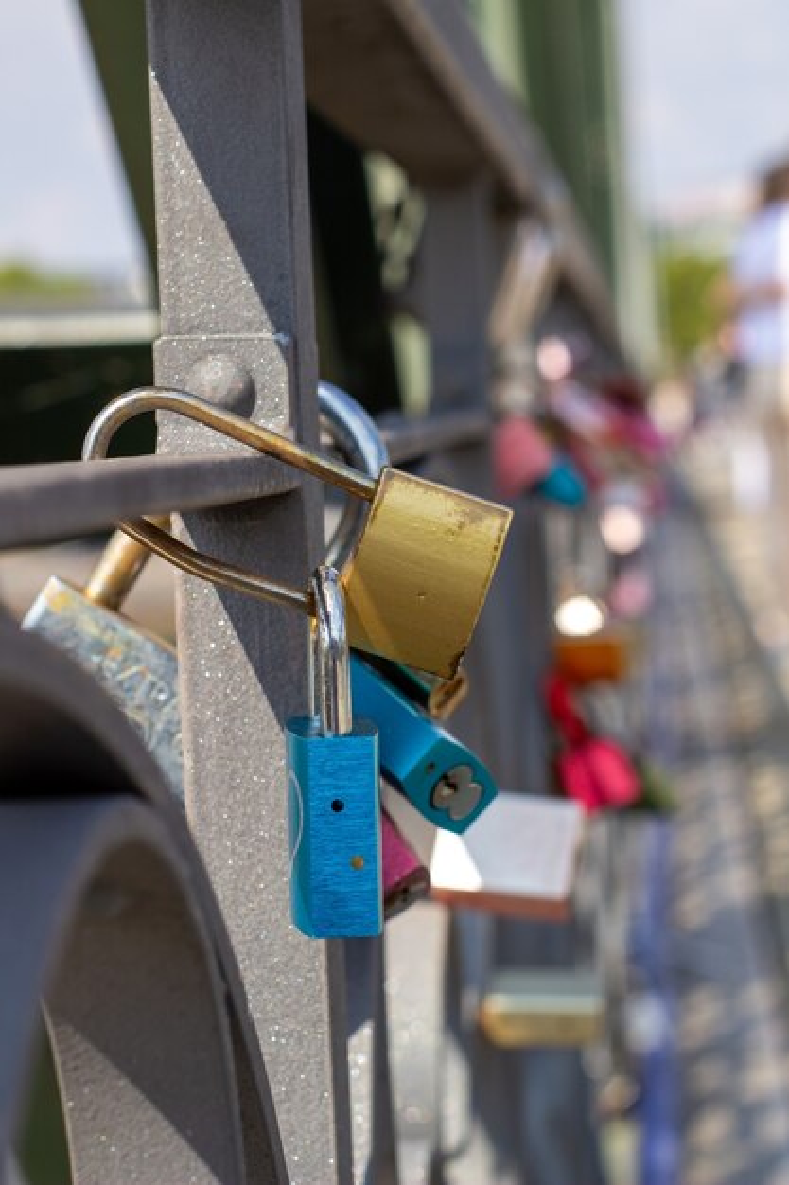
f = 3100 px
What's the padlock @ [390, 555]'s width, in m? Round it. 0.03
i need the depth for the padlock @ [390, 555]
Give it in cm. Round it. 62
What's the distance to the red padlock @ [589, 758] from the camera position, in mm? 1328
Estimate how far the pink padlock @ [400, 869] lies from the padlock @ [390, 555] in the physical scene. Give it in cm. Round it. 12
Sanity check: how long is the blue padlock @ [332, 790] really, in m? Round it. 0.07
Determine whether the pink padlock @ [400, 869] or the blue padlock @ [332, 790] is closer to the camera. blue padlock
